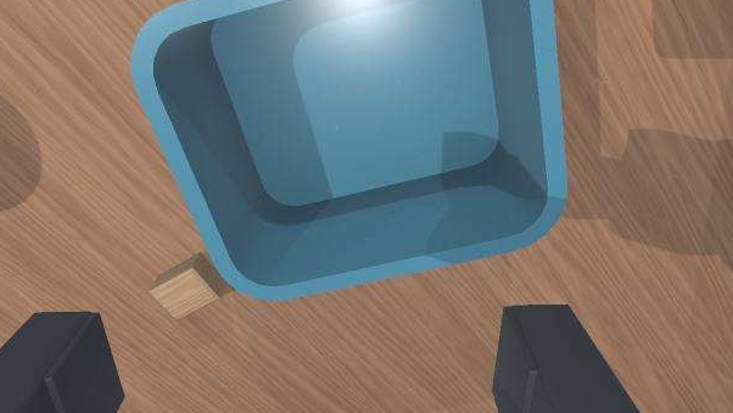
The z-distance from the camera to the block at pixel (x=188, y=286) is 26.5cm.
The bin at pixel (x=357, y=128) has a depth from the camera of 24.3cm.
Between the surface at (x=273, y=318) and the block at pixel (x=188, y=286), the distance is 5.6cm.
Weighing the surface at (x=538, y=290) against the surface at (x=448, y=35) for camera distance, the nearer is the surface at (x=448, y=35).
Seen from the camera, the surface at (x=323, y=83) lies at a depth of 23.4cm.
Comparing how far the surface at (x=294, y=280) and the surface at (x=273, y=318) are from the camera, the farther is the surface at (x=273, y=318).
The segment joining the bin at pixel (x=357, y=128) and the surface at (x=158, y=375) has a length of 20.3cm.
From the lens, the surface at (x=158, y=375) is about 31.6cm away.
